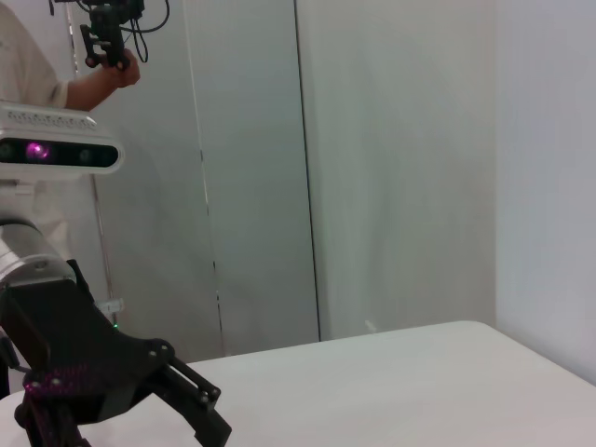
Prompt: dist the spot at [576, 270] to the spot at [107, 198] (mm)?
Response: 1542 mm

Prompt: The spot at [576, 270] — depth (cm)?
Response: 63.8 cm

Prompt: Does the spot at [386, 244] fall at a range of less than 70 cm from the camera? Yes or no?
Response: no

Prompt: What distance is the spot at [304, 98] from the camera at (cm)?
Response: 183.0 cm

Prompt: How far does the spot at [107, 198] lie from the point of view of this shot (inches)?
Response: 72.8 in

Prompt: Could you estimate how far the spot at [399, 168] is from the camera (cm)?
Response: 125.0 cm

